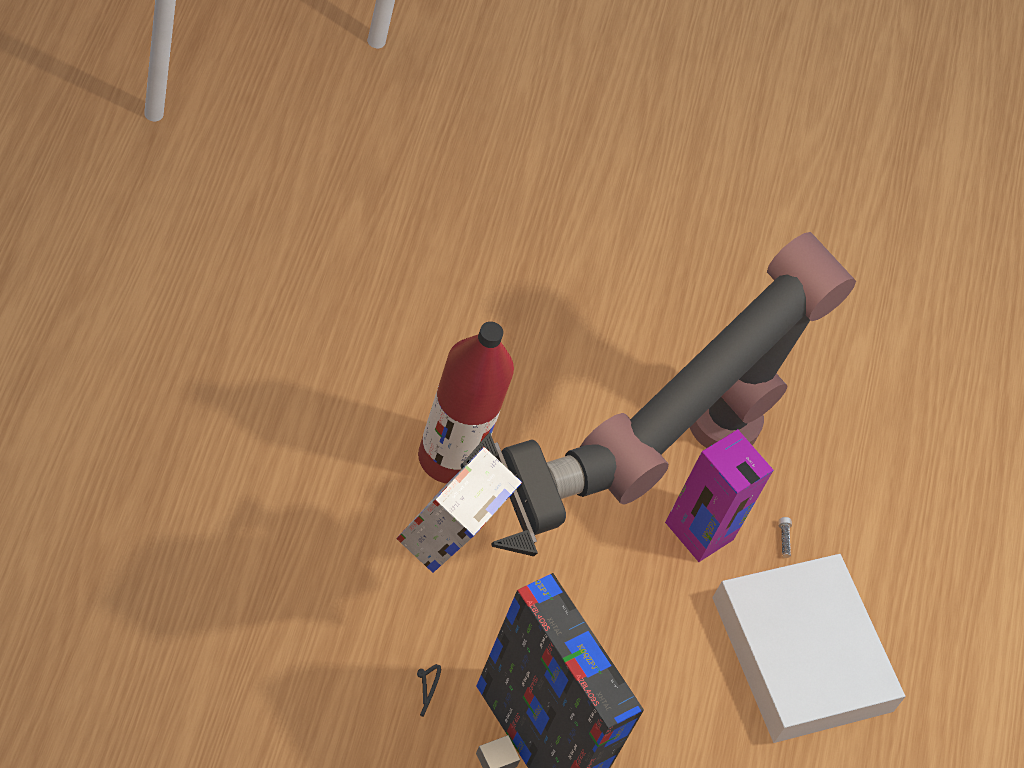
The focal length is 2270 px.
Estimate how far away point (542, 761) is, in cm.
284.6
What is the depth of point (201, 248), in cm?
323.0
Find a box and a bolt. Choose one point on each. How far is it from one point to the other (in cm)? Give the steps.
Box: pixel (807, 647), depth ~ 301.3 cm
Bolt: pixel (785, 535), depth ~ 314.5 cm
Gap in the image plane ~ 14.1 cm
Depth gap = 314.5 - 301.3 = 13.2 cm
Distance = sqrt(gap in the image plane**2 + depth gap**2) = sqrt(14.1**2 + 13.2**2) = 19.3 cm
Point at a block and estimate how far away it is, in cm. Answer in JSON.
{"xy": [498, 754], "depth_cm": 287.1}
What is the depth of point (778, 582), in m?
3.06
